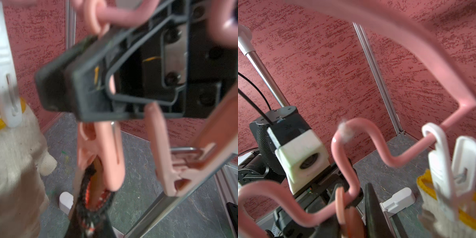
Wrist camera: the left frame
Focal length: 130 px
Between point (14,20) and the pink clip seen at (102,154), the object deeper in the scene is point (14,20).
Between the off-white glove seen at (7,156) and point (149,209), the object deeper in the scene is point (149,209).
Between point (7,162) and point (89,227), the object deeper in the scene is point (7,162).
